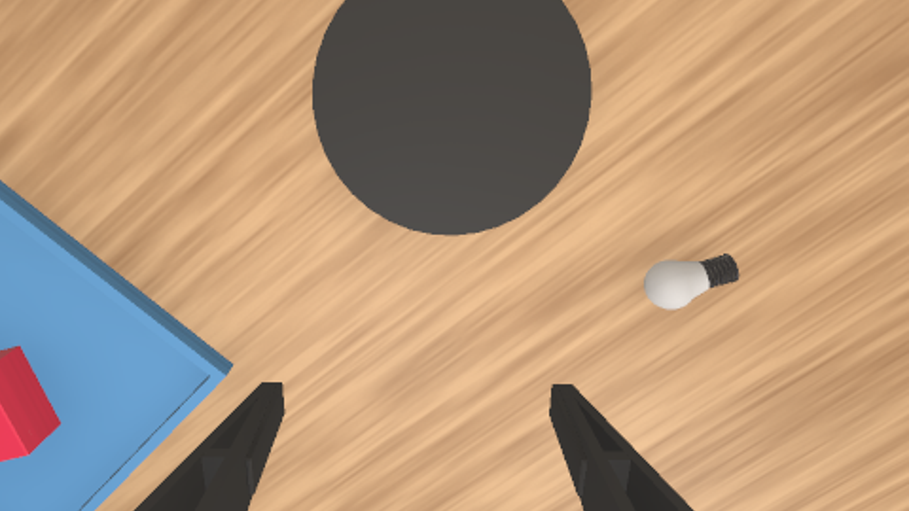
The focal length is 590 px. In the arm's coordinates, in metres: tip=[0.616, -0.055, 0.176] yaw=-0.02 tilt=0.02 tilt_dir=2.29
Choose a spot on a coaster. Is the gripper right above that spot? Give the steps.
Coaster: at (451, 91)
Where the gripper would land: (421, 246)
Error right in the image ~ 0.011 m
Error up in the image ~ 0.062 m
Image right, in the arm's axes = (cos(yaw), sin(yaw)) = (cos(-0.02), sin(-0.02)) = (1.000, -0.020)
Image up, in the arm's axes = (-sin(yaw), cos(yaw)) = (0.020, 1.000)
Move = error right * image right + error up * image up = 0.011 * (1.000, -0.020) + 0.062 * (0.020, 1.000) = (0.012, 0.062) m
New position = tip + move = (0.616, -0.055) + (0.012, 0.062) = (0.628, 0.007) m
Distance to move = sqrt(0.012**2 + 0.062**2) = 0.063 m
Lined up (within 0.02 m)? 0.063 >= 0.02, so no
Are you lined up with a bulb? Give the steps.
Bulb: at (686, 279)
Where the gripper would land: (421, 246)
Error right in the image ~ 0.103 m
Error up in the image ~ -0.006 m
Image right, in the arm's axes = (cos(yaw), sin(yaw)) = (cos(-0.02), sin(-0.02)) = (1.000, -0.020)
Image up, in the arm's axes = (-sin(yaw), cos(yaw)) = (0.020, 1.000)
Move = error right * image right + error up * image up = 0.103 * (1.000, -0.020) + (-0.006) * (0.020, 1.000) = (0.103, -0.008) m
New position = tip + move = (0.616, -0.055) + (0.103, -0.008) = (0.719, -0.063) m
Distance to move = sqrt(0.103**2 + (-0.008)**2) = 0.103 m
Lined up (within 0.02 m)? 0.103 >= 0.02, so no
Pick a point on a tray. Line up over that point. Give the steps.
Tray: at (74, 352)
Where the gripper would land: (421, 246)
Error right in the image ~ -0.150 m
Error up in the image ~ -0.050 m
Image right, in the arm's axes = (cos(yaw), sin(yaw)) = (cos(-0.02), sin(-0.02)) = (1.000, -0.020)
Image up, in the arm's axes = (-sin(yaw), cos(yaw)) = (0.020, 1.000)
Move = error right * image right + error up * image up = -0.150 * (1.000, -0.020) + (-0.050) * (0.020, 1.000) = (-0.151, -0.047) m
New position = tip + move = (0.616, -0.055) + (-0.151, -0.047) = (0.465, -0.102) m
Distance to move = sqrt((-0.151)**2 + (-0.047)**2) = 0.158 m
Lined up before the move (within 0.02 m)? 0.158 >= 0.02, so no
